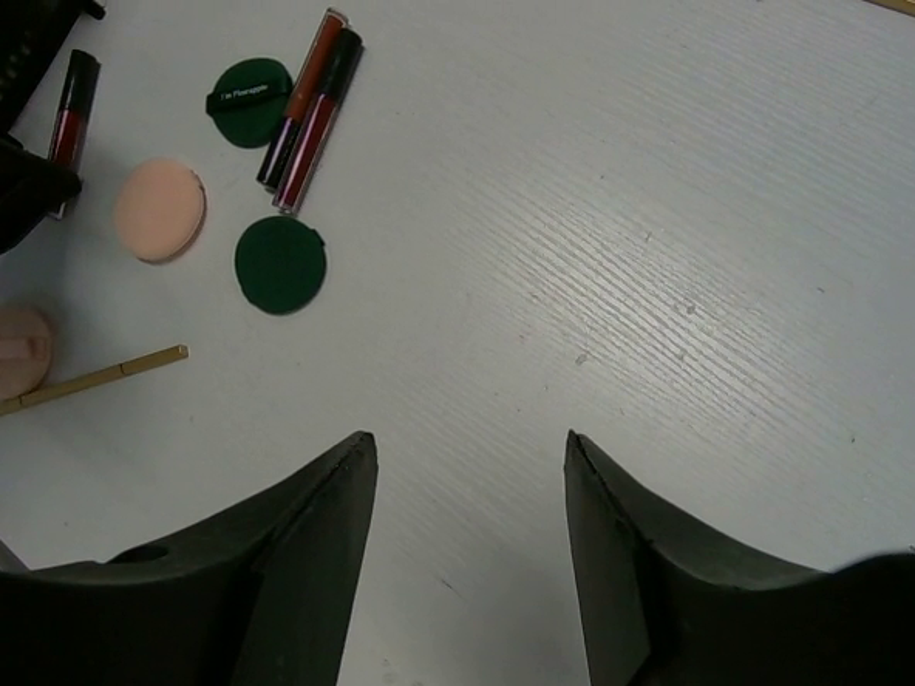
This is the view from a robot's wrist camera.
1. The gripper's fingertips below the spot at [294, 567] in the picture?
No.
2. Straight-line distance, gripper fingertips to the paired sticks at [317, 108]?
About 259 mm straight-line.
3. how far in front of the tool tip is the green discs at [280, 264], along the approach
The green discs at [280, 264] is 175 mm ahead.
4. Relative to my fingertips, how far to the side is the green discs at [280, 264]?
Something like 112 mm left.
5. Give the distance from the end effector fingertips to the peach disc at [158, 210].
The peach disc at [158, 210] is 299 mm away.
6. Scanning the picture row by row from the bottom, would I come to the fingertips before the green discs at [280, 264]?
Yes.
